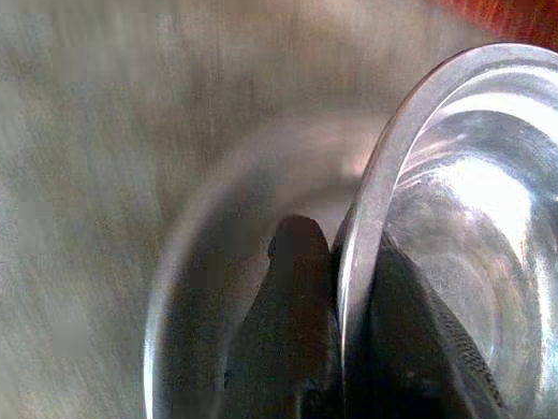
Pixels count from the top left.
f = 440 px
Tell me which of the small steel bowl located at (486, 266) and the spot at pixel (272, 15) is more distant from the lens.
spot at pixel (272, 15)
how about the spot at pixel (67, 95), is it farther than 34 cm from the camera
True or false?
false
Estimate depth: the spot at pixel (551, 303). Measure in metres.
0.146
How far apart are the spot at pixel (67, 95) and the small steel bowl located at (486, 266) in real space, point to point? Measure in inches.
6.0
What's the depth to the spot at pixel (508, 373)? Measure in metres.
0.141
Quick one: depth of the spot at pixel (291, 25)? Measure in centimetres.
20.4
